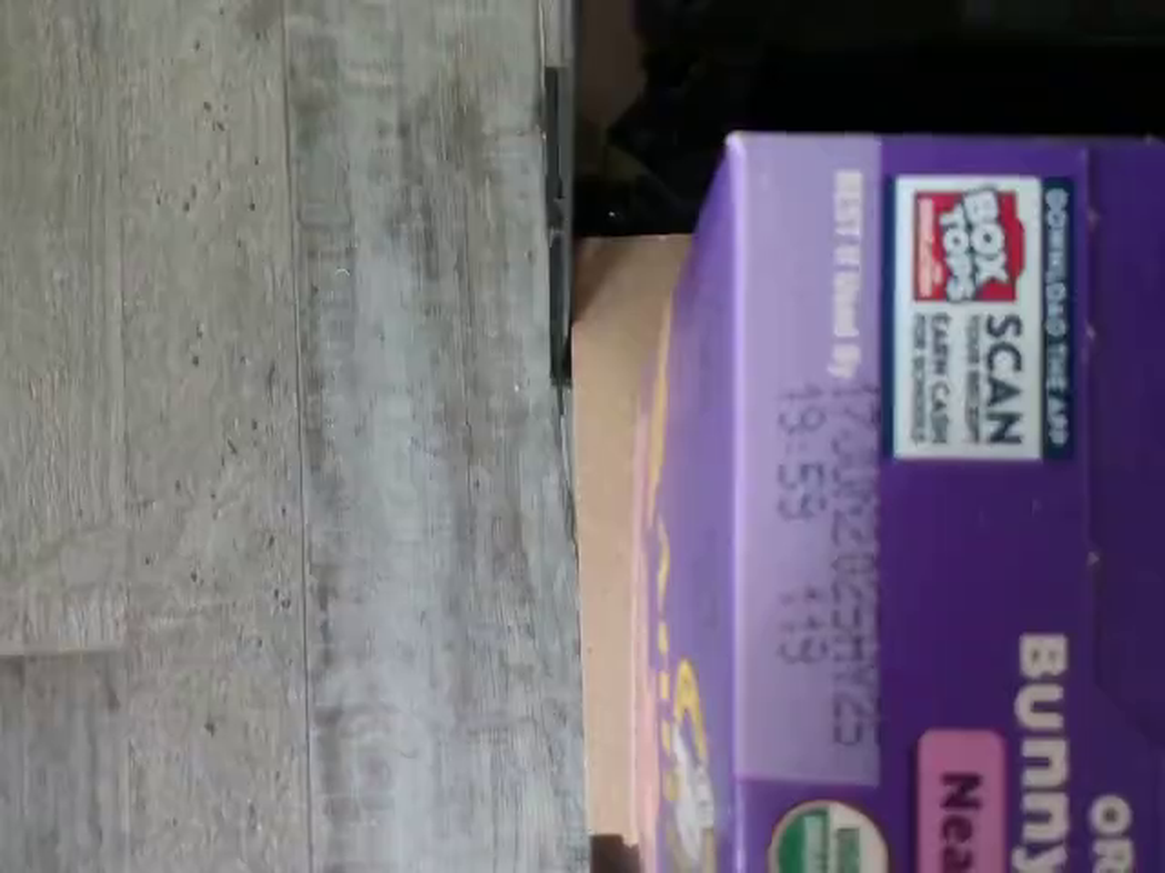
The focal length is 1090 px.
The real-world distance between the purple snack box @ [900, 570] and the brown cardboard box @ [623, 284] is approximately 214 mm.
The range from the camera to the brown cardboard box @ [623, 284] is 300 mm.
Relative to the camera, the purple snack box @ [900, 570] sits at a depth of 95 mm.
